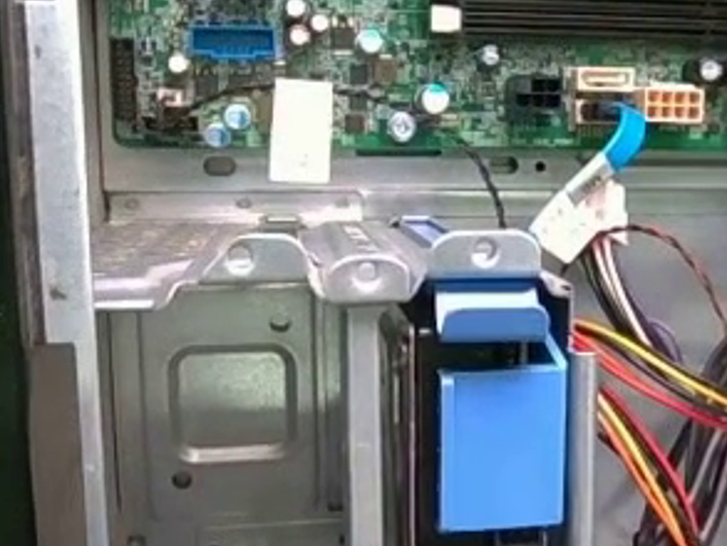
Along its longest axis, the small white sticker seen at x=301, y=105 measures 0.024m.
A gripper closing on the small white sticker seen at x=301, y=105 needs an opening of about 0.014m.
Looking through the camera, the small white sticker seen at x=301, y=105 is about 0.222m away.
